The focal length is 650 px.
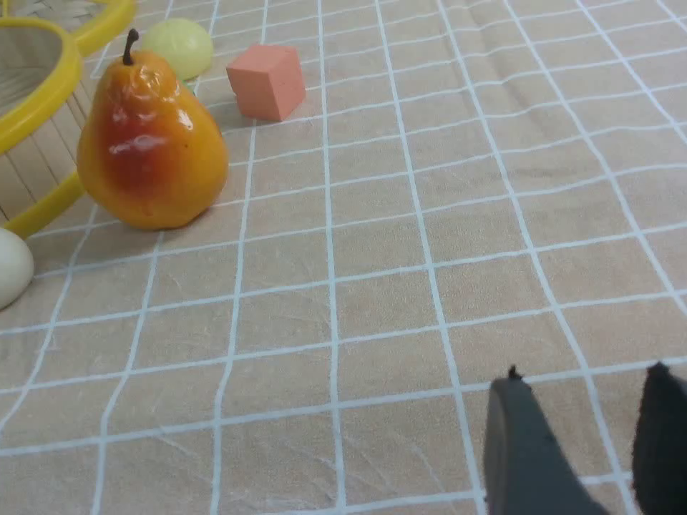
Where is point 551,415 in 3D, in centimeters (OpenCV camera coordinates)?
(7.7, 5.8, 24.1)

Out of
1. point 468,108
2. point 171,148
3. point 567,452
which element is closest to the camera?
point 567,452

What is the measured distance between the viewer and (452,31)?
47.8 cm

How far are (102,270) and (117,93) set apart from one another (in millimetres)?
97

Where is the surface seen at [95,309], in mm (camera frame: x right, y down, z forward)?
(-127, 27, 330)

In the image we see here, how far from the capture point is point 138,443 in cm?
26.4

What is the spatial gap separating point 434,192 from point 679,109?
14.0 centimetres

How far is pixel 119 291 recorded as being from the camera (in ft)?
1.10

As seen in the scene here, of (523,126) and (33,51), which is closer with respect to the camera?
(523,126)

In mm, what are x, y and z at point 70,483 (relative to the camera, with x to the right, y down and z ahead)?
(-109, 90, 256)

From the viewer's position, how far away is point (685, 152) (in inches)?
13.07

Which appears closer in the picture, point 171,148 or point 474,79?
point 171,148

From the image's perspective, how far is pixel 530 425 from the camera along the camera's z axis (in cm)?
9.4

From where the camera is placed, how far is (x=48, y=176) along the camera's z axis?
38.2 centimetres

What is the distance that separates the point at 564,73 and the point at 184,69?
0.876 ft

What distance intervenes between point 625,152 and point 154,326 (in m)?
0.26

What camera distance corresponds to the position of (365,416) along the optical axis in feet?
0.84

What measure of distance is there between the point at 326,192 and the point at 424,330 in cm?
11.8

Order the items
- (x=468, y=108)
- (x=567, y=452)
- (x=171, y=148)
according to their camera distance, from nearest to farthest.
(x=567, y=452)
(x=171, y=148)
(x=468, y=108)

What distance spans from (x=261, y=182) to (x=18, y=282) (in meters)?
0.14

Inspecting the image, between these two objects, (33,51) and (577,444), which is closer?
(577,444)

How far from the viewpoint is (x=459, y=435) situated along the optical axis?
0.794ft

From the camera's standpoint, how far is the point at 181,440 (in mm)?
261
